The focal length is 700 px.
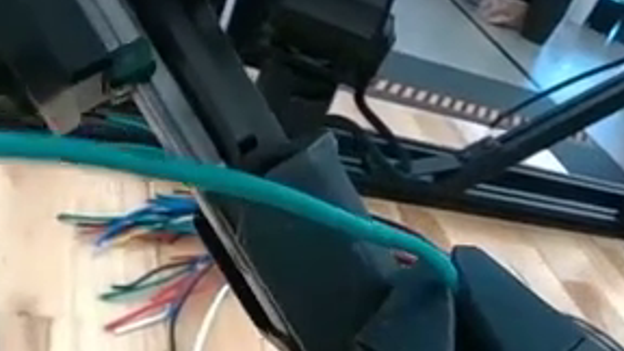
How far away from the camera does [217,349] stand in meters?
0.35

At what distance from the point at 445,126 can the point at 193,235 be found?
349mm

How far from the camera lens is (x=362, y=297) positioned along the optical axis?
0.366ft

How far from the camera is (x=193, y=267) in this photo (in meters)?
0.39

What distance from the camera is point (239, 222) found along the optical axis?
0.11 metres

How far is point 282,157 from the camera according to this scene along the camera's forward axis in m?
0.12

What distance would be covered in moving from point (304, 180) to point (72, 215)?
304 mm

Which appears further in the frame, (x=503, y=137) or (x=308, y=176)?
(x=503, y=137)

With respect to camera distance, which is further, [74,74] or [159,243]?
[159,243]

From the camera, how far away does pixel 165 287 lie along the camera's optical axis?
37.2cm

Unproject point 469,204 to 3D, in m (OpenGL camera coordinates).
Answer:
(0.126, -0.023, -0.554)

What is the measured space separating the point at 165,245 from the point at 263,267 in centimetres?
29.7

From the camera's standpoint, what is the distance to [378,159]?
53.2 centimetres

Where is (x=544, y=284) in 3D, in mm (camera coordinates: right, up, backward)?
(176, -82, -515)

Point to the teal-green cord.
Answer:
[5, 146]

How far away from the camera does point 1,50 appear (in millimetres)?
100

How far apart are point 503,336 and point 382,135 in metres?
0.48

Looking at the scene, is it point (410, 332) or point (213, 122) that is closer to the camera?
point (410, 332)
